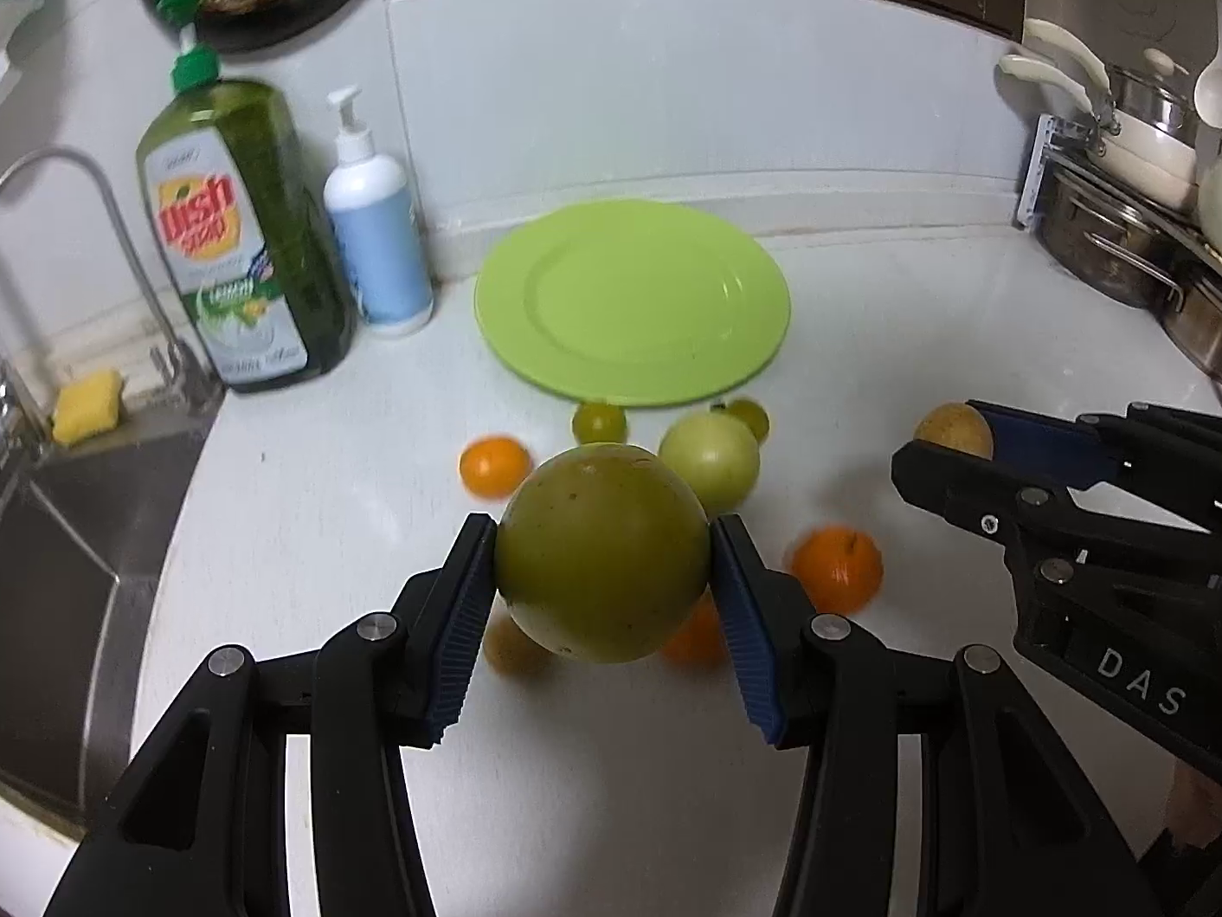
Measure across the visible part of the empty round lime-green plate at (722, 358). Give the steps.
Actual size ≈ 22.2 cm
Edge pixels: (472, 303), (792, 303)
Size in the image = 792 − 472 = 320 px
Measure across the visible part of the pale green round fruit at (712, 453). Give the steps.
Actual size ≈ 4.7 cm
Edge pixels: (683, 417), (748, 496)
Size in the image = √((748 − 683)² + (496 − 417)²) = 102 px
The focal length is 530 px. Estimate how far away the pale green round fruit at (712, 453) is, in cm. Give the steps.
Distance = focal length × actual size / size in the image = 530 × 4.7 / 102 = 24.4 cm
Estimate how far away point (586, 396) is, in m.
0.30
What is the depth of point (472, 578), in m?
0.09
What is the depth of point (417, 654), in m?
0.07
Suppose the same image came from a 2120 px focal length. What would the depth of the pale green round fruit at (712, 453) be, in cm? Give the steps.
Distance = focal length × actual size / size in the image = 2120 × 4.7 / 102 = 97.7 cm
